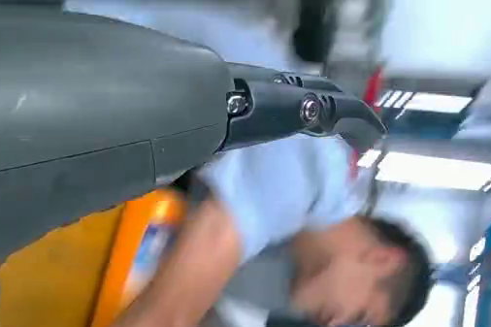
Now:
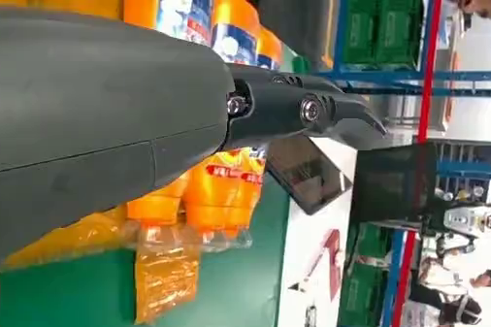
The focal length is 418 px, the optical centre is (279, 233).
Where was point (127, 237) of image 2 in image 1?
out of view
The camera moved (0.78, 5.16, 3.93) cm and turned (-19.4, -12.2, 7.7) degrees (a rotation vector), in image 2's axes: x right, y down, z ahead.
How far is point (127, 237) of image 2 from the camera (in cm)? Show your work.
Same point in image 1: out of view, so can't triangulate
Depth by eye ≈ 44.3 cm
